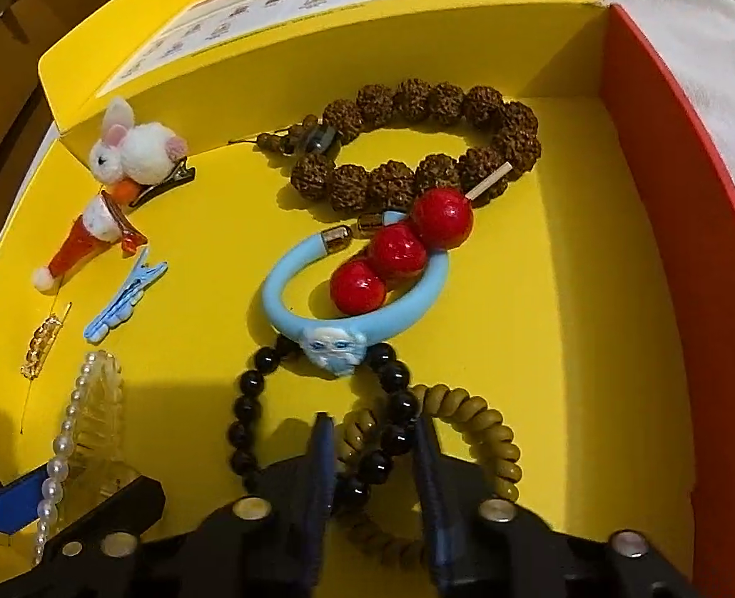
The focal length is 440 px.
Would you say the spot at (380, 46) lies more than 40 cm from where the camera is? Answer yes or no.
No
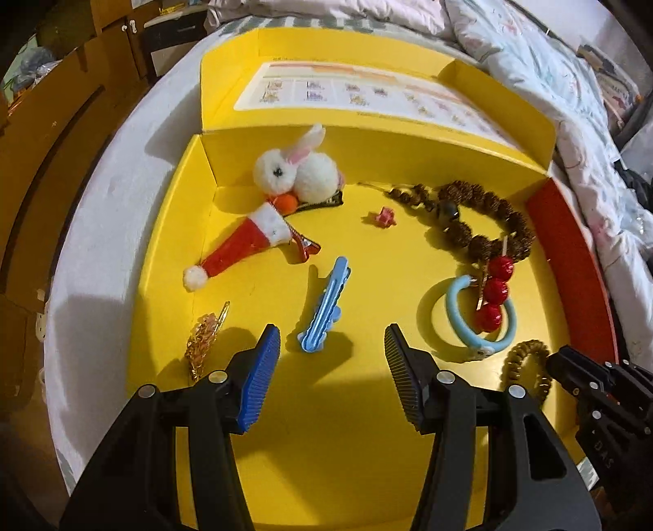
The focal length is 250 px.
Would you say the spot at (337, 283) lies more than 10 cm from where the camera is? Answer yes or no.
Yes
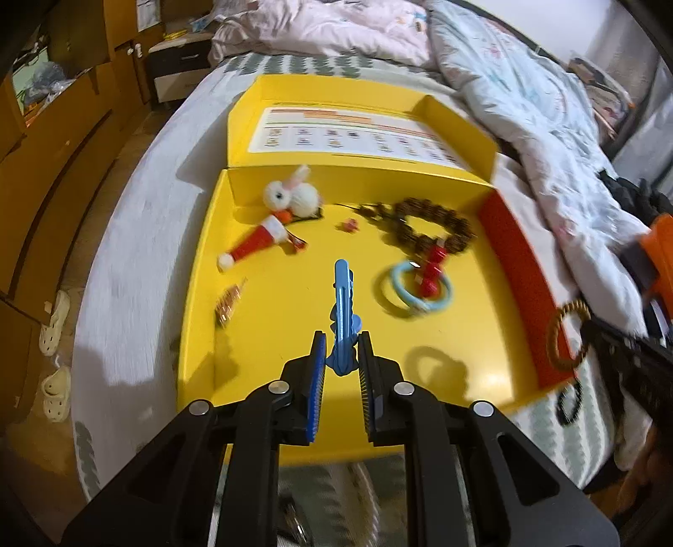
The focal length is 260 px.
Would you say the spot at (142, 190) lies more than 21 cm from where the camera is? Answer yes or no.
Yes
